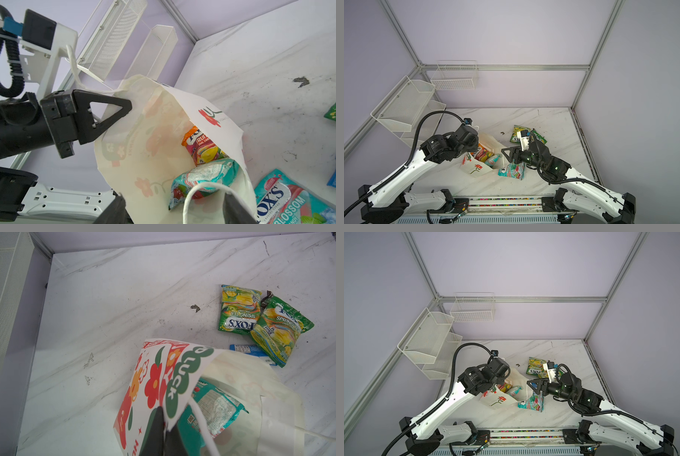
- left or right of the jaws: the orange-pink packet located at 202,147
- Right
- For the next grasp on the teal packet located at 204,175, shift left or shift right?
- Right
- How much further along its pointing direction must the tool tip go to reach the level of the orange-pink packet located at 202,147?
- Approx. 23.9 centimeters
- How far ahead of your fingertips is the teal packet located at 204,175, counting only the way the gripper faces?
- Approx. 10.6 centimeters
